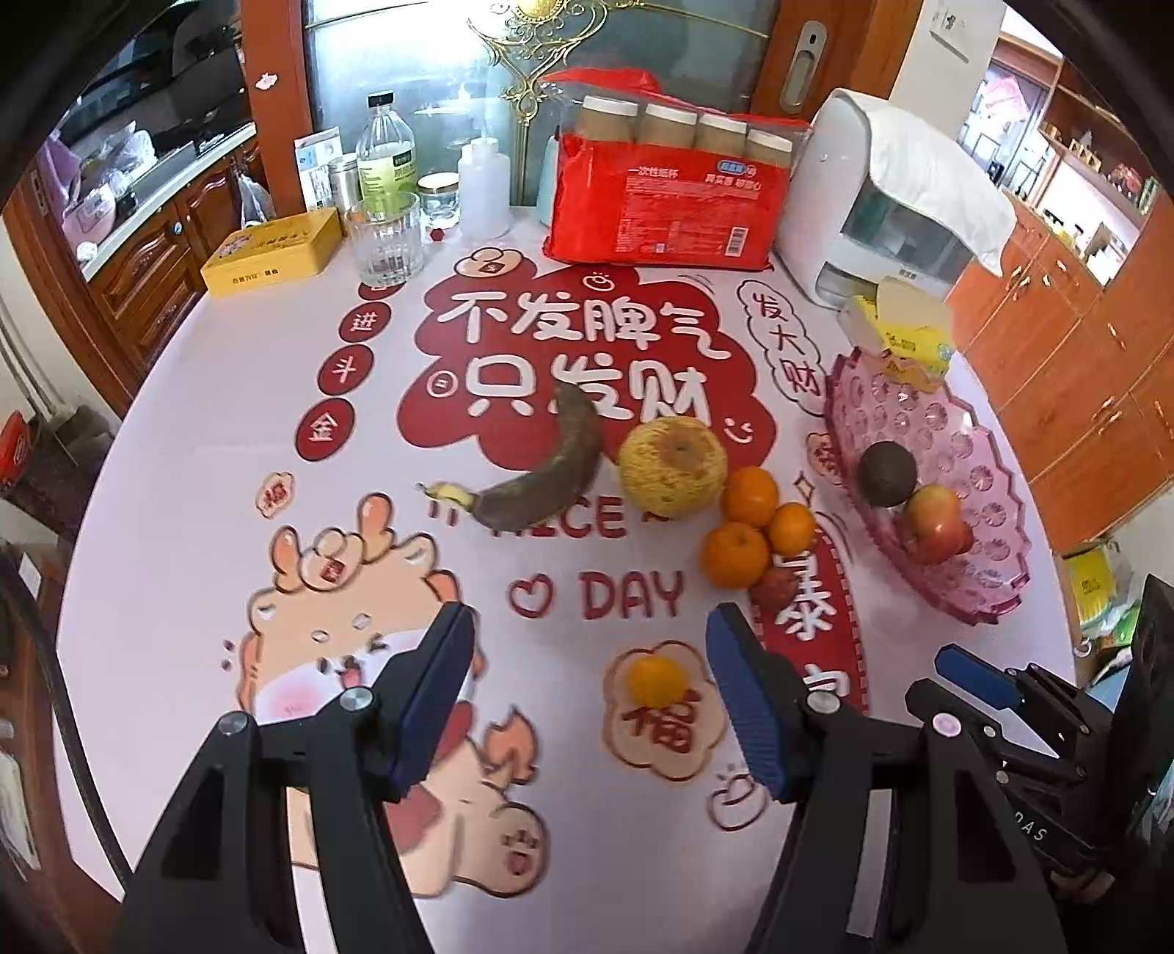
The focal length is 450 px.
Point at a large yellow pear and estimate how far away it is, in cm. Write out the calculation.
Pixel: (670, 459)
Edges: (622, 483), (724, 449)
Apparent size = sqrt((724 - 622)^2 + (483 - 449)^2) = 108 px
Real size: about 7.0 cm
Depth = focal length * real size / apparent size = 450 * 7.0 / 108 = 29.2 cm
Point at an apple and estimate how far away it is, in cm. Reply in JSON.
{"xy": [931, 528], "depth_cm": 28.4}
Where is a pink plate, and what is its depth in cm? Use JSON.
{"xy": [968, 452], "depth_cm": 34.9}
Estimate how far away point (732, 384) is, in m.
0.397
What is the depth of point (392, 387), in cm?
35.1
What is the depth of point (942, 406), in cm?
36.2
